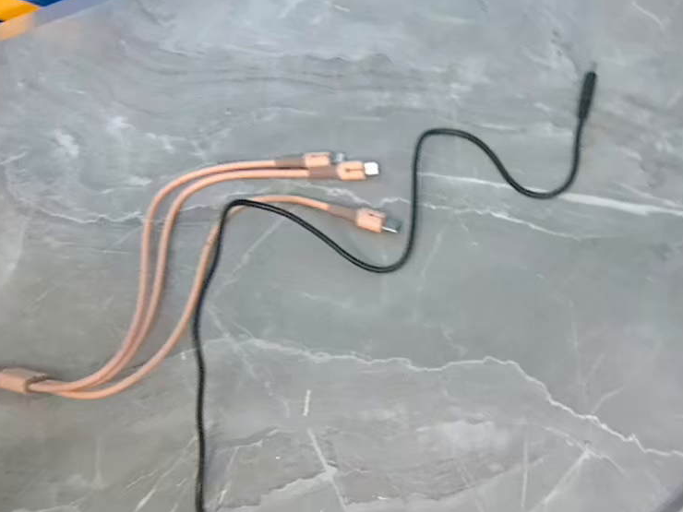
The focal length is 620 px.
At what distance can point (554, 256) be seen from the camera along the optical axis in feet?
0.98

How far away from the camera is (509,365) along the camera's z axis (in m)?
0.28

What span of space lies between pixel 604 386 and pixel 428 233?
0.12m

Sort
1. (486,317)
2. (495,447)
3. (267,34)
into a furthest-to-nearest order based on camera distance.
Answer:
(267,34), (486,317), (495,447)

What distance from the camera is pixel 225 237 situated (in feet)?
1.16

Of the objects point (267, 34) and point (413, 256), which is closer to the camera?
point (413, 256)

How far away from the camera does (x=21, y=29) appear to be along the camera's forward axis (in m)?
0.47

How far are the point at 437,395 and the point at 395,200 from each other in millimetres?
104

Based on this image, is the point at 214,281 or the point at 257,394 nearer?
the point at 257,394

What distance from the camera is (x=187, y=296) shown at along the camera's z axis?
343 millimetres

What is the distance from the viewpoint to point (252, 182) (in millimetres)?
366

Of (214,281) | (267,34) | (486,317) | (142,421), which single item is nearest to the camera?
(486,317)

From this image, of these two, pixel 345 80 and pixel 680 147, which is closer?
pixel 680 147

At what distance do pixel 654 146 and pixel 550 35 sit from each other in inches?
3.54

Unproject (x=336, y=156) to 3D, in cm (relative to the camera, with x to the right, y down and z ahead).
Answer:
(0.0, -4.8, 35.7)

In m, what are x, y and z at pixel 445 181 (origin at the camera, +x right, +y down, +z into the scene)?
(0.057, -0.036, 0.336)

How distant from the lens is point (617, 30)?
353mm

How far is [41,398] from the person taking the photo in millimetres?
337

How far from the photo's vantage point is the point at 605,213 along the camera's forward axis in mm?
304

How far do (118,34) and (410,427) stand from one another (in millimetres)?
308

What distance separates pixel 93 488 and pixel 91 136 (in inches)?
7.78

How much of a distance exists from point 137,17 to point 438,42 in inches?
7.74

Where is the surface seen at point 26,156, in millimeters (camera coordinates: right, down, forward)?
(-181, -50, 415)
